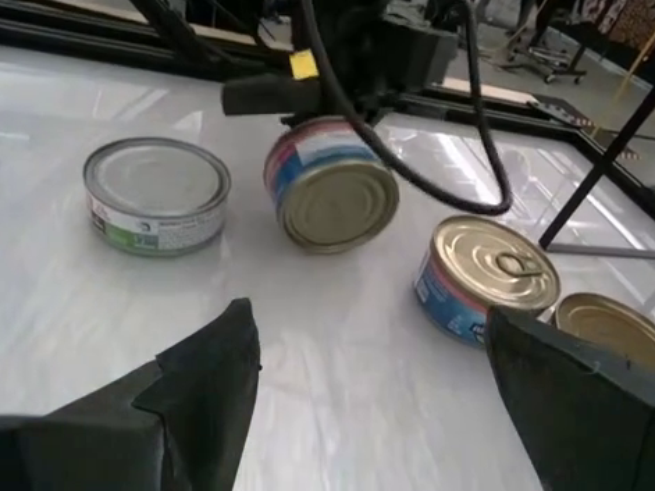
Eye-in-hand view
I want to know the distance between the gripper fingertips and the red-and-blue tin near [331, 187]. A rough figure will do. About 17 cm.
